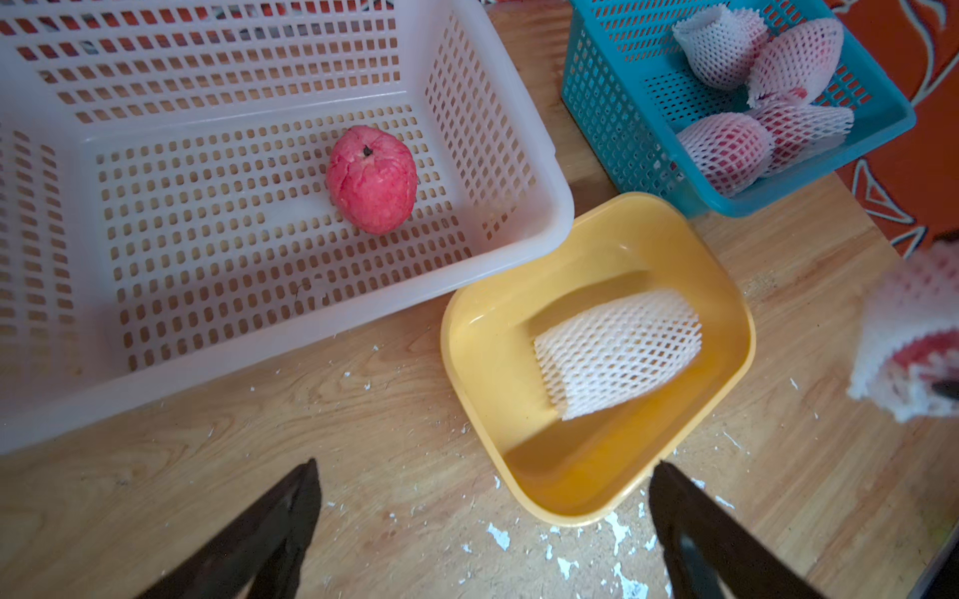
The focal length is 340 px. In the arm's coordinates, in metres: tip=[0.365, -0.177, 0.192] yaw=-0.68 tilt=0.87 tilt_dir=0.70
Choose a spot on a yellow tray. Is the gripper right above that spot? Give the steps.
Yellow tray: pixel (571, 468)
Spot straight below the gripper: (435, 451)
Gap right in the picture ≈ 0.105 m
Gap up in the picture ≈ -0.012 m
Picture right, in the arm's axes = (cos(yaw), sin(yaw)) = (cos(-0.68), sin(-0.68)) = (0.778, -0.629)
Picture up, in the arm's axes = (-sin(yaw), cos(yaw)) = (0.629, 0.778)
Move = gap right × picture right + gap up × picture up = 0.105 × (0.778, -0.629) + (-0.012) × (0.629, 0.778) = (0.074, -0.075) m
Goal = tip + move = (0.365, -0.177) + (0.074, -0.075) = (0.439, -0.252) m
Distance to move = √(0.074² + (-0.075)²) = 0.105 m
Lined up (within 0.02 m)? 0.105 ≥ 0.02, so no
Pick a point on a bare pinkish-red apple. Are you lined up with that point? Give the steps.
Bare pinkish-red apple: pixel (371, 175)
Spot straight below the gripper: (435, 451)
Gap right in the picture ≈ -0.058 m
Gap up in the picture ≈ 0.169 m
Picture right, in the arm's axes = (cos(yaw), sin(yaw)) = (cos(-0.68), sin(-0.68)) = (0.778, -0.629)
Picture up, in the arm's axes = (-sin(yaw), cos(yaw)) = (0.629, 0.778)
Move = gap right × picture right + gap up × picture up = -0.058 × (0.778, -0.629) + 0.169 × (0.629, 0.778) = (0.061, 0.168) m
Goal = tip + move = (0.365, -0.177) + (0.061, 0.168) = (0.426, -0.009) m
Distance to move = √(0.061² + 0.168²) = 0.179 m
Lined up (within 0.02 m)? 0.179 ≥ 0.02, so no
